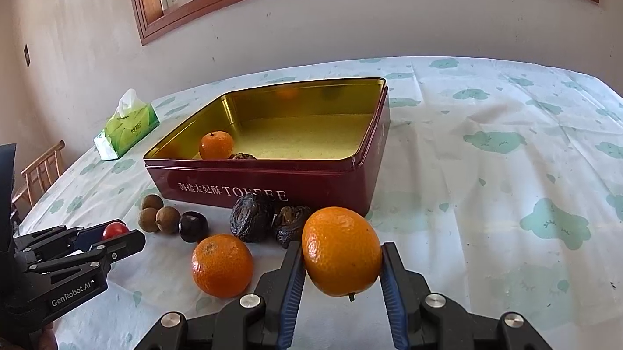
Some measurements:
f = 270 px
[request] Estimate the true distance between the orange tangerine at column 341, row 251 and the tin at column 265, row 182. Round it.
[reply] ~11cm
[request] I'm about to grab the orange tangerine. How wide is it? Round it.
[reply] ~3cm
